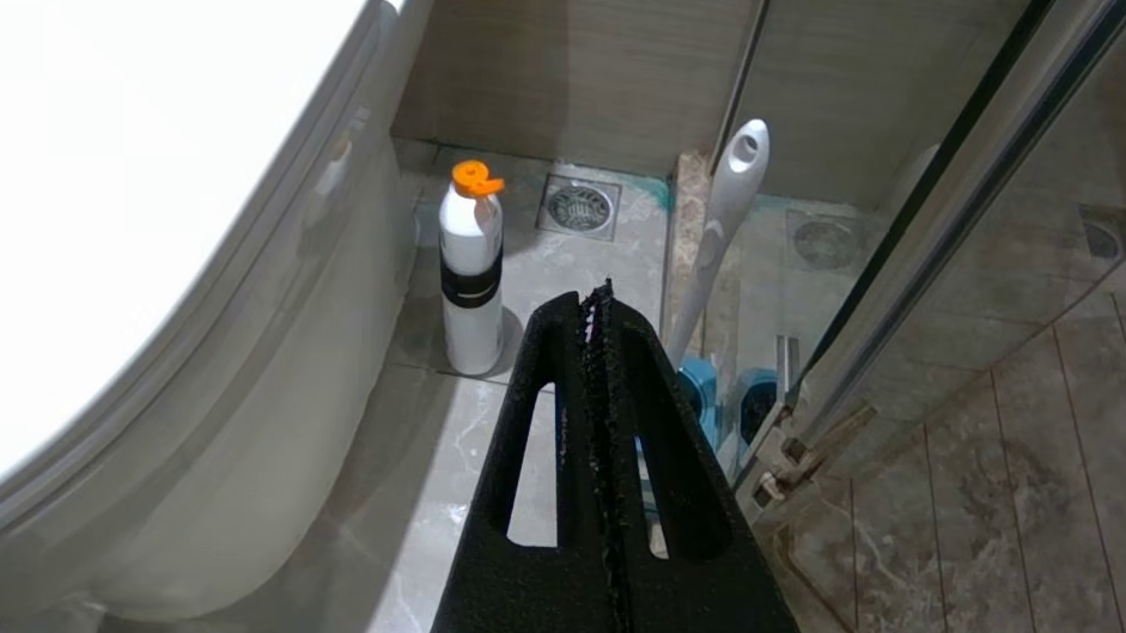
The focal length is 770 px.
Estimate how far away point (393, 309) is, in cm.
82.0
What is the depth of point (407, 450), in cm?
76.6
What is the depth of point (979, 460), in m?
0.76
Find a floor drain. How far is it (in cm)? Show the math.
Location: (578, 205)
Edge pixels: (547, 208), (610, 208)
Size in the image = 610 − 547 = 63 px
Actual size ≈ 7.8 cm
Depth = focal length × actual size / size in the image = 770 × 7.8 / 63 = 95.3 cm
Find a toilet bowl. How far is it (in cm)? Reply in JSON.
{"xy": [78, 232], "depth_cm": 39.2}
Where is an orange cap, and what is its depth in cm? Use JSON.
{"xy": [472, 172], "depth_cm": 61.1}
